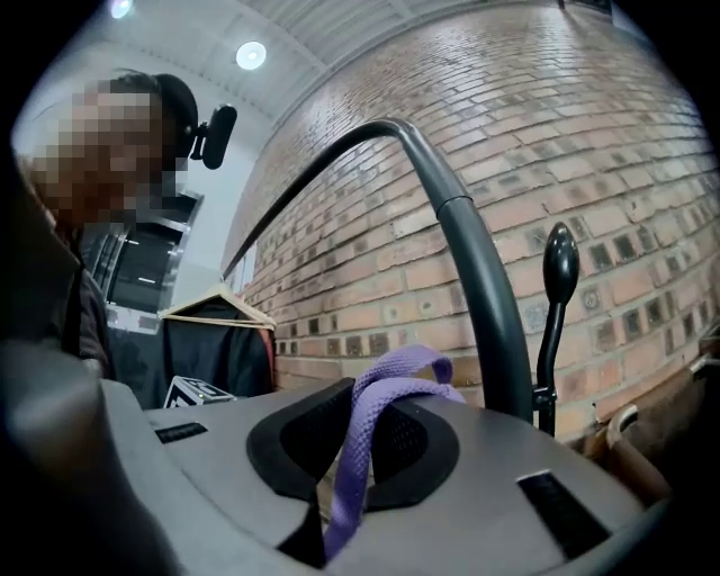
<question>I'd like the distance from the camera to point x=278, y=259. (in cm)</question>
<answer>Estimated at 74.3 cm.</answer>
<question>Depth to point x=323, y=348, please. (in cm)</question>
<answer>I'd say 45.4 cm.</answer>
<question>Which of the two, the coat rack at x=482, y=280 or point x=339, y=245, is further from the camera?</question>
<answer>The more distant is point x=339, y=245.</answer>
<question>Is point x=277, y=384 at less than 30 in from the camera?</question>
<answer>Yes.</answer>
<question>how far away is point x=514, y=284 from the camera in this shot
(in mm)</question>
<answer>Roughly 226 mm.</answer>
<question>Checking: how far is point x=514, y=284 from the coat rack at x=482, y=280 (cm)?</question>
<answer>They're about 24.5 cm apart.</answer>
